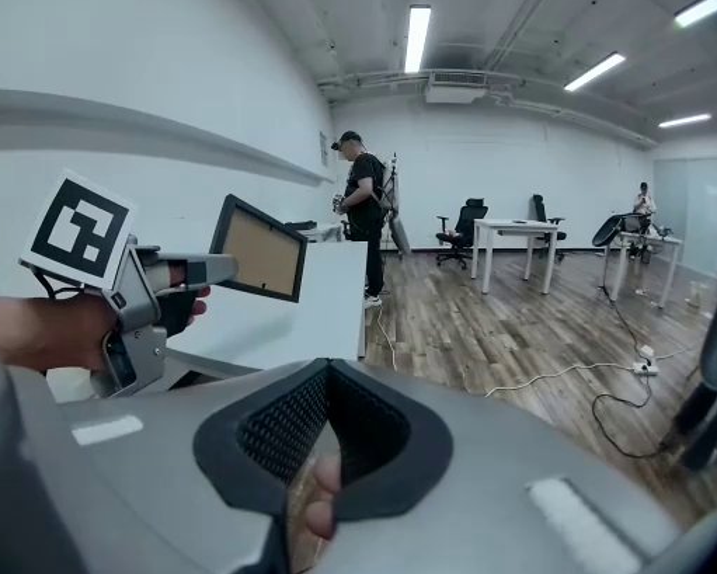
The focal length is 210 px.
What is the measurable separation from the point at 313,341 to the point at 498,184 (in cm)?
431.7

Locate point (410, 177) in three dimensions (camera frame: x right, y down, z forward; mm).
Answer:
(941, -1876, 3368)

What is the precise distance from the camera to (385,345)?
4.586ft

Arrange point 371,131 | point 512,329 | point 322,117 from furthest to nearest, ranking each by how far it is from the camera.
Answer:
point 371,131 → point 322,117 → point 512,329

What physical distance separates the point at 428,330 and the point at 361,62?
3.568 metres

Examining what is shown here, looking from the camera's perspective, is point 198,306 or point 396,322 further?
point 396,322

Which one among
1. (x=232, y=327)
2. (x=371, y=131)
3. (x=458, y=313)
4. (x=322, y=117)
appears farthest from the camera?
(x=371, y=131)

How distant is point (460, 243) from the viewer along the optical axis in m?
2.916

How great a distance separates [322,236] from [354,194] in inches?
18.30

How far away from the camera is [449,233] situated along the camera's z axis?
9.820 ft

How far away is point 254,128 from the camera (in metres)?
1.217

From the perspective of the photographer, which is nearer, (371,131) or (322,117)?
(322,117)

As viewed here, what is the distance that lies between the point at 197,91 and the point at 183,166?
1.430ft

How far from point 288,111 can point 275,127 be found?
1.371 feet

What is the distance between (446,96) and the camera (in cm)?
249.2

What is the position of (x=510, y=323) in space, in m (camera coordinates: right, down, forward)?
(1.205, 0.313, 1.538)

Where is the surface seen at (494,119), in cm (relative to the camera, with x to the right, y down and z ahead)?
(252.1, -283.7, 277.8)

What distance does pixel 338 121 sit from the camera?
3.138 meters

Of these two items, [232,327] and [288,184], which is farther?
[288,184]

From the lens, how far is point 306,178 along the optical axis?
102.41 inches

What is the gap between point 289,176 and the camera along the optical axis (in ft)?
7.045

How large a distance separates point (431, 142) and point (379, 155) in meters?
0.943

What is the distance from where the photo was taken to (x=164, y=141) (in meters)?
0.673
